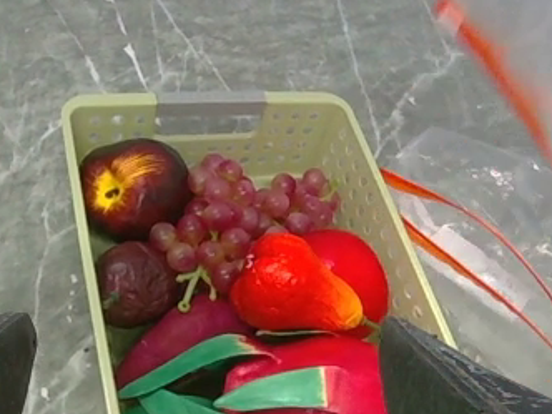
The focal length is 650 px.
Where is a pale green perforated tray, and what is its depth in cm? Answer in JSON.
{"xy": [276, 133], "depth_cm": 49.0}
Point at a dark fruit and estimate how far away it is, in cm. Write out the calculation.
Location: (137, 280)
Edge pixels: (129, 243), (145, 323)
Apparent size = sqrt((145 - 129)**2 + (323 - 243)**2) = 82 px
Actual size ~ 5.0 cm
Distance from the camera = focal length * actual size / apparent size = 650 * 5.0 / 82 = 39.6 cm
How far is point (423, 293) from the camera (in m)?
0.409
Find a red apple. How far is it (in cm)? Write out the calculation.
Location: (133, 178)
Edge pixels: (130, 139), (142, 238)
Apparent size = sqrt((142 - 130)**2 + (238 - 139)**2) = 100 px
Actual size ~ 6.5 cm
Distance from the camera = focal length * actual size / apparent size = 650 * 6.5 / 100 = 42.2 cm
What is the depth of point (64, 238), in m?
0.461
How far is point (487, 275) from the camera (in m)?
0.534
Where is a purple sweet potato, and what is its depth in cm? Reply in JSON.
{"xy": [182, 330], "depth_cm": 39.2}
